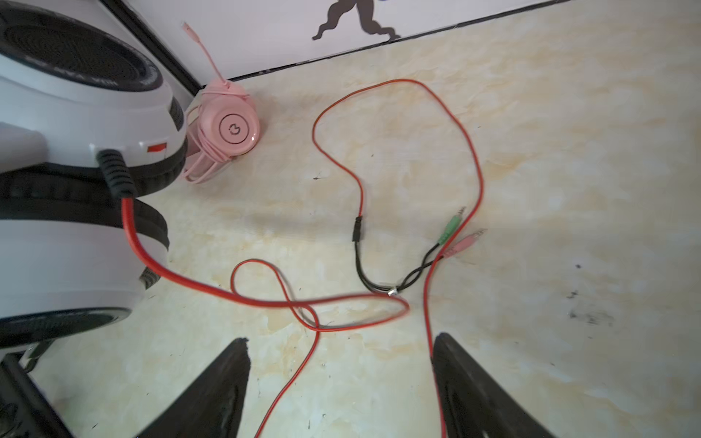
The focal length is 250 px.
Query: To drag a selection box from the center of the pink headset near <231, 125> to the center of the green plug near <449, 229> in top-origin pixel coordinates, would the y displacement be positive or negative? Answer in JSON.
Result: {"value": "positive"}
Query: Would light from a torch held at the pink headset near <231, 125> have to travel left or right across the picture to reach the black splitter near <357, 229>? Answer in JSON.
Result: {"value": "right"}
Query: In this photo, which way should my eyes move to go from the pink headset near <231, 125> to the black splitter near <357, 229>, left or right? Answer in JSON.
Result: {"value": "right"}
Query: Would a student be correct in claiming the camera is closer to the black splitter near <357, 229> than to the pink headset near <231, 125>? Answer in JSON.
Result: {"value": "yes"}
Query: In a coordinate system for this image where y increases upward, would the green plug near <449, 229> get a higher y value than the pink headset near <231, 125>? Answer in JSON.
Result: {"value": "no"}
Query: Suppose you skip the black splitter near <357, 229> except when it is nearer the camera than the pink headset near <231, 125>. Do you skip the black splitter near <357, 229>? Answer in JSON.
Result: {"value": "no"}
